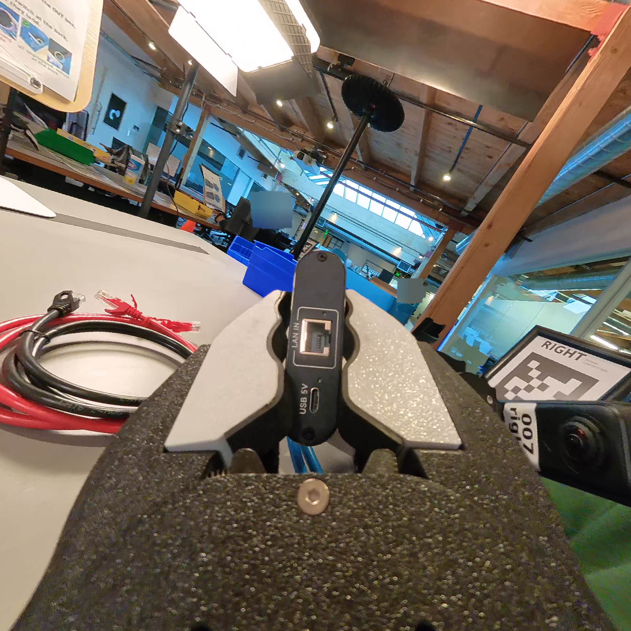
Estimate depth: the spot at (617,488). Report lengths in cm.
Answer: 11.7
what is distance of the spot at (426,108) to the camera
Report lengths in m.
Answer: 3.056
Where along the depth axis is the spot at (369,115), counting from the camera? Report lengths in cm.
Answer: 158.4
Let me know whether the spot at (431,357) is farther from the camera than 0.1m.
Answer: no
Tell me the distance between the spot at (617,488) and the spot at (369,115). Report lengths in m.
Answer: 1.949
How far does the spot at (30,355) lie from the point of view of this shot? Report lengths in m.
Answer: 0.155
